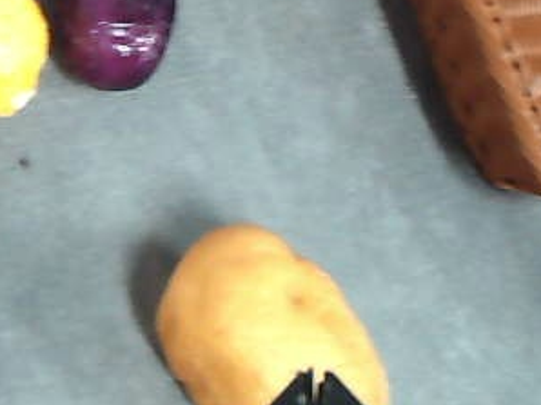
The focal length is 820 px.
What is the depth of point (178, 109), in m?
0.319
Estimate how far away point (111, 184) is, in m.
0.295
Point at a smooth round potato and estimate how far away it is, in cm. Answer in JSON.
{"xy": [251, 315], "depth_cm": 25.3}
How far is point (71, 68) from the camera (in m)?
0.294
